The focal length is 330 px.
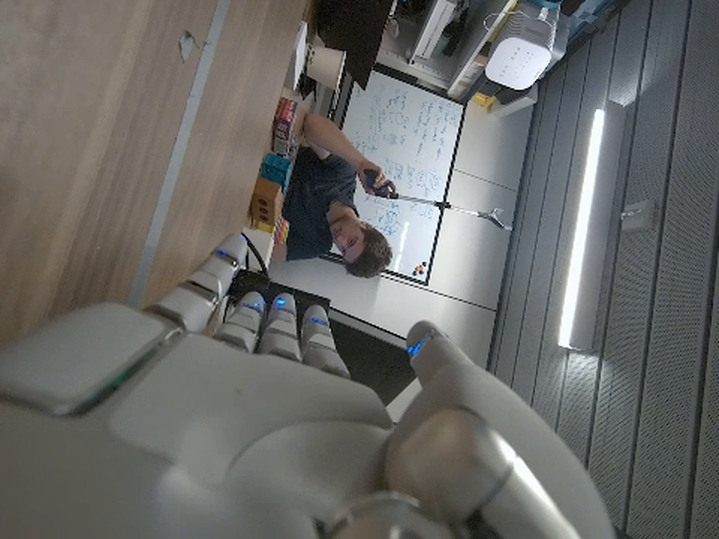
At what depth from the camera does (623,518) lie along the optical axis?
134.6 centimetres

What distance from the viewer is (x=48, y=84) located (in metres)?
0.121

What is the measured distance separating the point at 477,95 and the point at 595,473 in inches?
89.57

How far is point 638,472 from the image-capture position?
134.3cm

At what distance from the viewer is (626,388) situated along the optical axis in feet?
4.826

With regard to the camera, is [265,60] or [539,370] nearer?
[265,60]

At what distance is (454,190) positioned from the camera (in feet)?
8.200

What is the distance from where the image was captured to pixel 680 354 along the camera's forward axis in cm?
131.8

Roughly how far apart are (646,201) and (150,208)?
201.5 cm

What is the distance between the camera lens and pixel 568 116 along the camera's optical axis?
7.562ft

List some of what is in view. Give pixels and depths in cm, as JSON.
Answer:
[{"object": "whiteboard", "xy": [399, 150], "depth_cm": 215.8}]

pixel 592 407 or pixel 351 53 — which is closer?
pixel 351 53

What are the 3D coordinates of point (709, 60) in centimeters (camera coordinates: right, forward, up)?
(150.8, 152.0, 83.4)

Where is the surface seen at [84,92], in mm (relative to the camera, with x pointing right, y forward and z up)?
(-118, 139, 70)

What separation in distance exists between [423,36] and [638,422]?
7.094ft

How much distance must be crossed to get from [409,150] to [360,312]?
1.037m

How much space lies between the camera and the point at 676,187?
150.2 centimetres

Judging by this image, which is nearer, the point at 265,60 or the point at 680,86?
the point at 265,60
